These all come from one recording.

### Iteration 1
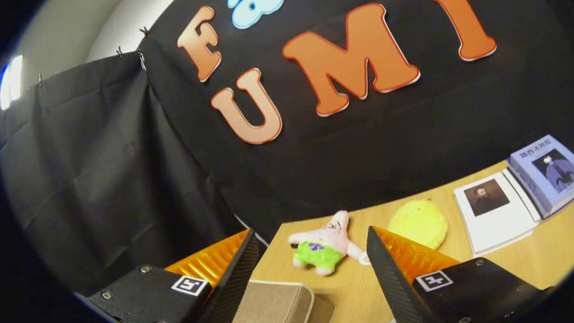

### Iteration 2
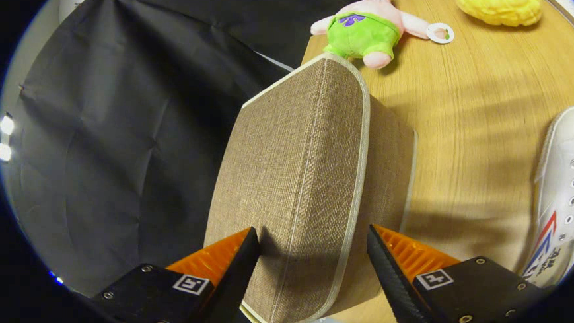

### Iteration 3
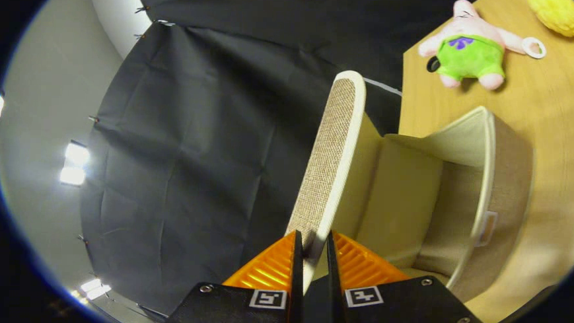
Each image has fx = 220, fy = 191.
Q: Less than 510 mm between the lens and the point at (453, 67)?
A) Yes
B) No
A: A
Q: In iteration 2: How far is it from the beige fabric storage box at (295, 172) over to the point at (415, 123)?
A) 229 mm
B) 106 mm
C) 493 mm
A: A
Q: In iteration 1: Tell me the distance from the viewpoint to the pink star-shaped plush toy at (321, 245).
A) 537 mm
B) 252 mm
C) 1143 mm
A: A
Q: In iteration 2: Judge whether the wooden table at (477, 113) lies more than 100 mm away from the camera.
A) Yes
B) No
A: A
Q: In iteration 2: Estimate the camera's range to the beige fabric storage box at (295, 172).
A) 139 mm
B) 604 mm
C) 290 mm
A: A
